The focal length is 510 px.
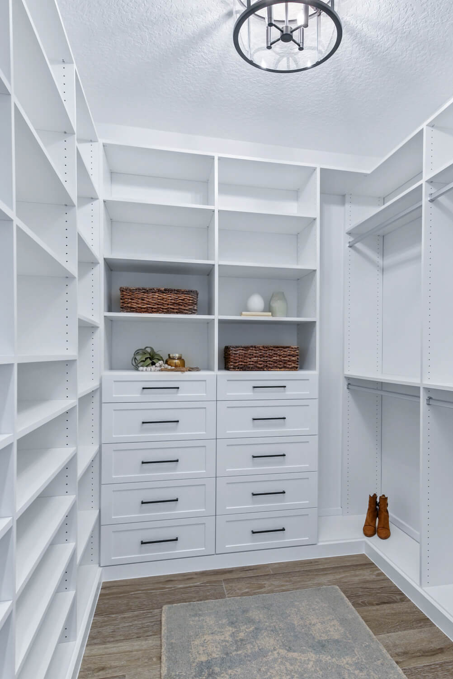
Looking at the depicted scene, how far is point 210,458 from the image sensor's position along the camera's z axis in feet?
8.91

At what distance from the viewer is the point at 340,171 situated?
9.70 ft

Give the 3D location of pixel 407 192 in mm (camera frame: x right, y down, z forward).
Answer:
(876, -707, 2423)

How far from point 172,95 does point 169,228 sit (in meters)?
0.76

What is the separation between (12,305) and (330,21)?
169 centimetres

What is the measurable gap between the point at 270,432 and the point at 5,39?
2114 millimetres

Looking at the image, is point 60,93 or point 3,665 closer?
point 3,665

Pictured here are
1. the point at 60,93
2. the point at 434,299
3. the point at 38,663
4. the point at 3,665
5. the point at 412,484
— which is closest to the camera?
the point at 3,665

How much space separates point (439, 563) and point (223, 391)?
54.1 inches

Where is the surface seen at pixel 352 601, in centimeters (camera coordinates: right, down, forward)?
(60, 125, 228)

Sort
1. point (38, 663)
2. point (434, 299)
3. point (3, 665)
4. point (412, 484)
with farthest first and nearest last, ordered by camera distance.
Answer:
point (412, 484) → point (434, 299) → point (38, 663) → point (3, 665)

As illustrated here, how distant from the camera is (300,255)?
3.27 metres

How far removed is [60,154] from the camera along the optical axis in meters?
1.94

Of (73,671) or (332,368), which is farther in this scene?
(332,368)

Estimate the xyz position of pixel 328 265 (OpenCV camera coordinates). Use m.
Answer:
(0.68, -0.48, 3.29)

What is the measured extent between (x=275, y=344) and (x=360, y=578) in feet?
4.71

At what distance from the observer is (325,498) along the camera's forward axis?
3247mm

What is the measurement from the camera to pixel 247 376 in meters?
2.78

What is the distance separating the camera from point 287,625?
2.09m

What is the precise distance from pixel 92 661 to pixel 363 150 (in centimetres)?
310

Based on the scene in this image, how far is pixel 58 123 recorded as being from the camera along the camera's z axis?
187 cm

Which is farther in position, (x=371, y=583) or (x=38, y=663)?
(x=371, y=583)

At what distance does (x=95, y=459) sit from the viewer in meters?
2.65
